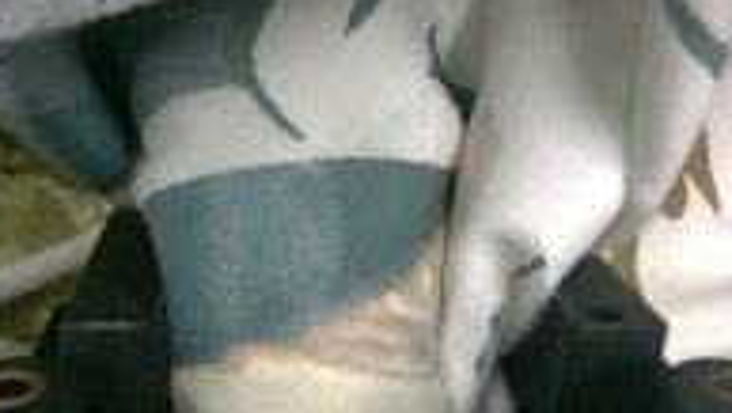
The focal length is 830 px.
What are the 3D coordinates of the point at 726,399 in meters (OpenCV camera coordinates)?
(0.033, 0.018, 0.079)

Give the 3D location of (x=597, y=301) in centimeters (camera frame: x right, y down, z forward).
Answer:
(2.3, 1.0, 8.7)

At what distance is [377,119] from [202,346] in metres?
0.029

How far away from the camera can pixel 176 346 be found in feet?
0.272

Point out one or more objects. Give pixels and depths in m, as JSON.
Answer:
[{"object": "printed cloth", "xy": [305, 221], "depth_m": 0.082}]

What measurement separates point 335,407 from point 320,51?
0.116 feet

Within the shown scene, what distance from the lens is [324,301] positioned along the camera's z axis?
0.270 feet

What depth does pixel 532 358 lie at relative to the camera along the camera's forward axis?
89mm

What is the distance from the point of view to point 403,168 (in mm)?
85

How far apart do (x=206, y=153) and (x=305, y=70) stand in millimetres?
13

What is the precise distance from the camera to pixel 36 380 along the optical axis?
0.245 ft

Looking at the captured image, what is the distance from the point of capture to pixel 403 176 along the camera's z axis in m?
0.085

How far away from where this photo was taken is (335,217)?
0.271 ft

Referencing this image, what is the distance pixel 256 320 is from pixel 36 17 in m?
0.035

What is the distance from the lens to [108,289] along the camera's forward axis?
8.4cm
